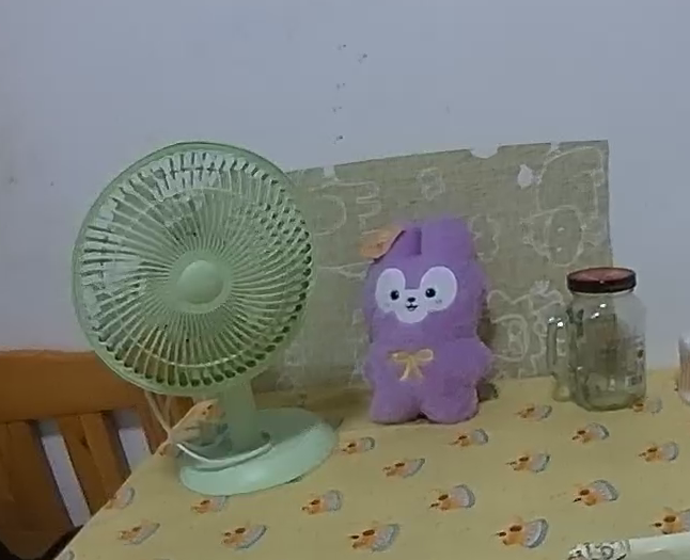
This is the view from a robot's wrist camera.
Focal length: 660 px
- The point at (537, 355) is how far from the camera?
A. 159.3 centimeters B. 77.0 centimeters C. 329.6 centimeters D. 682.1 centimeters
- B
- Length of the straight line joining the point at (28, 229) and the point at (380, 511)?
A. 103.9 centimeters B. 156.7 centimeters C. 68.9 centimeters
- C
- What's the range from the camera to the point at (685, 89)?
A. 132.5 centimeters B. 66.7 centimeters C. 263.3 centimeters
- B
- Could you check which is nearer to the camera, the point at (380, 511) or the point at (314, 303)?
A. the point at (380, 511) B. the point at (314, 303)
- A
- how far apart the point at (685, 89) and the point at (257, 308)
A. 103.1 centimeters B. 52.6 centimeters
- B
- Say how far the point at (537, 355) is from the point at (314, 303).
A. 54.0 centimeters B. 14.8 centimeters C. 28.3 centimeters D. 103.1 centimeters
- C
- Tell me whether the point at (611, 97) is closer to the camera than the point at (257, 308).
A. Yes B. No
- B
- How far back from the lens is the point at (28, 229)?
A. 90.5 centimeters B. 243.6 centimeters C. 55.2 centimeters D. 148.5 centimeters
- A
